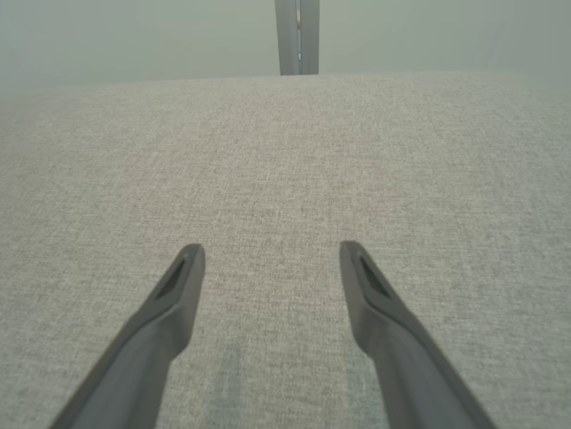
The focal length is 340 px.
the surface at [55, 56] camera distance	0.654 metres
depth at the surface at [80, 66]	0.666 metres
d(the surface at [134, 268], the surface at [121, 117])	0.183 metres
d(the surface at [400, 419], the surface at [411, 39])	0.669 metres
